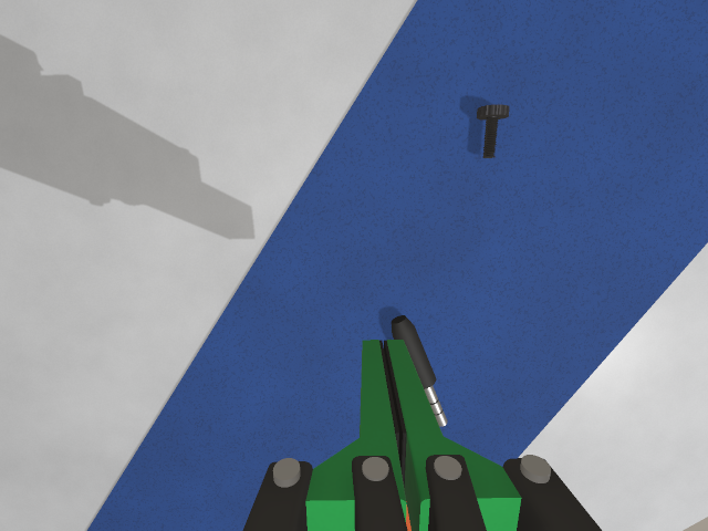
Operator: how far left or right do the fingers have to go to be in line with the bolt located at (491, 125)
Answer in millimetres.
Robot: 57 millimetres right.
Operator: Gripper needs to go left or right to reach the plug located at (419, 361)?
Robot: For the plug located at (419, 361), it's right.
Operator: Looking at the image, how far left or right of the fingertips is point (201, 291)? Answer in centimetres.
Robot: Close to 9.2 centimetres left.
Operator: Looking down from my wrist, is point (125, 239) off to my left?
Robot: Yes.
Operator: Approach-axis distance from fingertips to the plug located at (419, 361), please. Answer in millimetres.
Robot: Looks like 67 millimetres.
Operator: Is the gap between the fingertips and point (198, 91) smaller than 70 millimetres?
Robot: No.
